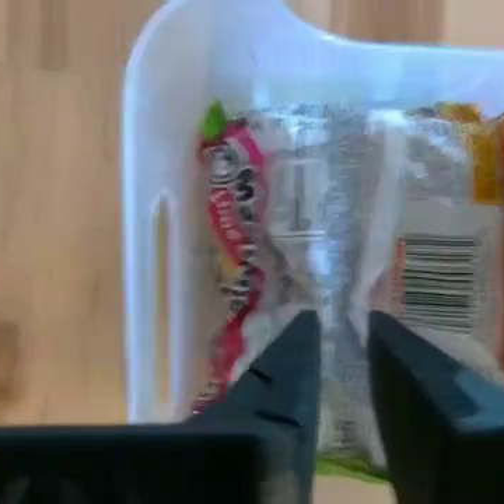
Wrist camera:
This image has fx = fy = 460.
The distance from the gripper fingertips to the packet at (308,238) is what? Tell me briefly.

approx 3.4 cm

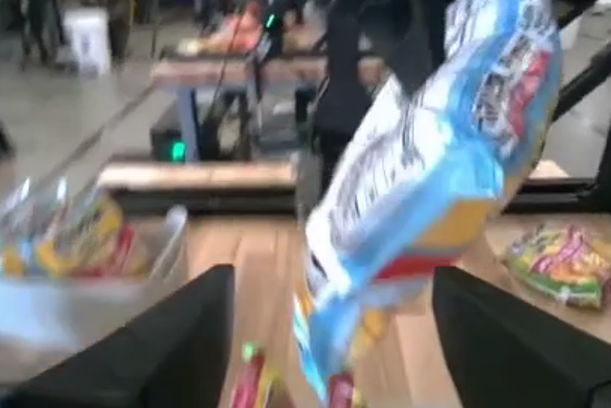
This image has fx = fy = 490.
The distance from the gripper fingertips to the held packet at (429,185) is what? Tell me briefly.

approx 3.5 cm

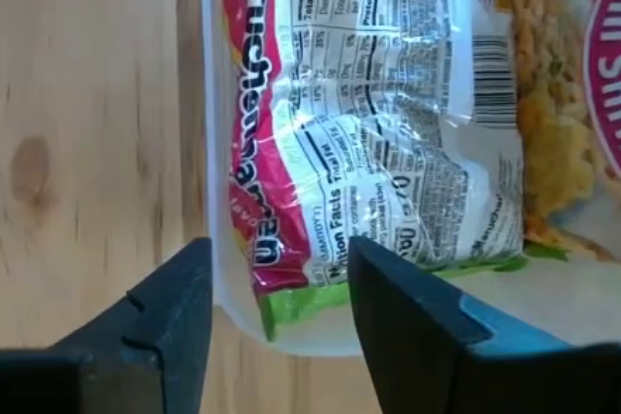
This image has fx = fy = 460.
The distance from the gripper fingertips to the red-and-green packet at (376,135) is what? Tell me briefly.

approx 4.6 cm

